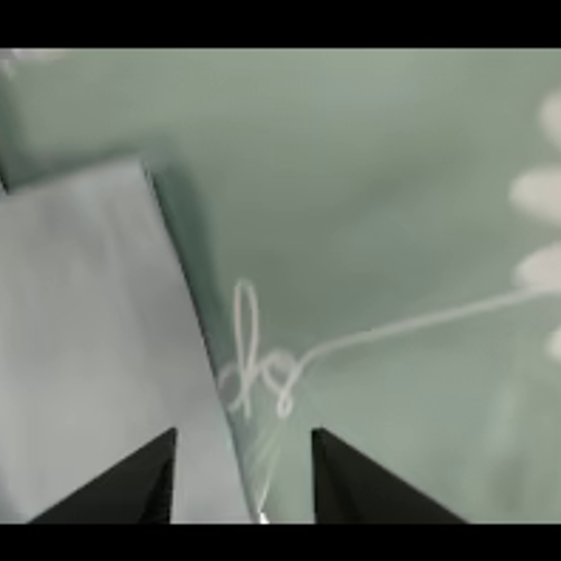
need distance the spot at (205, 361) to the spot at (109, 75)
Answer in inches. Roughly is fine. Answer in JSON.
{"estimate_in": 4}
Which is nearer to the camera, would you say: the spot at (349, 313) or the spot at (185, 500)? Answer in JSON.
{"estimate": "spot at (349, 313)"}
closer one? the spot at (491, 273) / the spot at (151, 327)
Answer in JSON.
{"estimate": "spot at (491, 273)"}
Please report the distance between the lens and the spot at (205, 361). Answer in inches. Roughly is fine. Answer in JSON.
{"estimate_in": 8}
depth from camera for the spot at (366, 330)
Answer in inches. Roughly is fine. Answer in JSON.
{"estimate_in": 8}
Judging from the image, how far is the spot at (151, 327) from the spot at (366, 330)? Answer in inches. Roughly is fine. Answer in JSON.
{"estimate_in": 3}
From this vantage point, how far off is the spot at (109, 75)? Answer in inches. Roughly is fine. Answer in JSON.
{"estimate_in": 8}
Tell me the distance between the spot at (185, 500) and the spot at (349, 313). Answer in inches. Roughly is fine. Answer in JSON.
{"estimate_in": 4}
